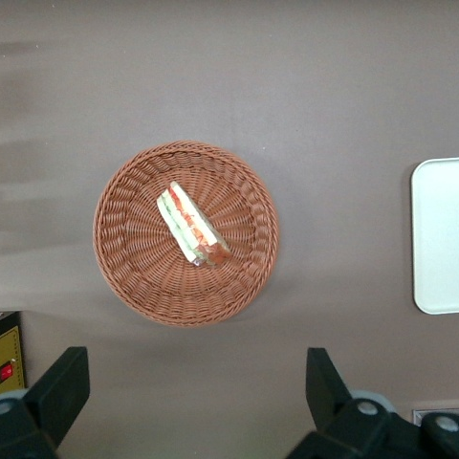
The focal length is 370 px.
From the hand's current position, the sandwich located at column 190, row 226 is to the left.
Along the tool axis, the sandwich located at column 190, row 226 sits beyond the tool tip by 37 cm.
